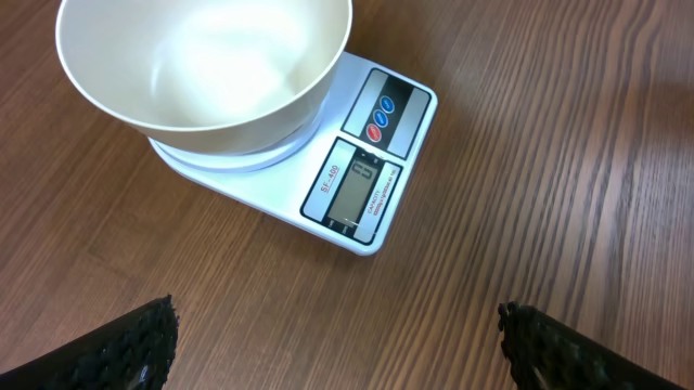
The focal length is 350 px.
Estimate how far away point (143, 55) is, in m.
0.252
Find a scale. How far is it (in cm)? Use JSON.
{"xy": [326, 180], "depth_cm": 25.6}
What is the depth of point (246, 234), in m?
0.262
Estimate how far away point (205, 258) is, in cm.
25.5
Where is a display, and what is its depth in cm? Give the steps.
Location: (350, 199)
Opposite edges: (341, 222), (368, 163)
Apparent size = √((368 - 341)² + (222 - 163)²) = 65 px
True size ≈ 5.0 cm
Depth = focal length × true size / apparent size = 350 × 5.0 / 65 = 26.9 cm
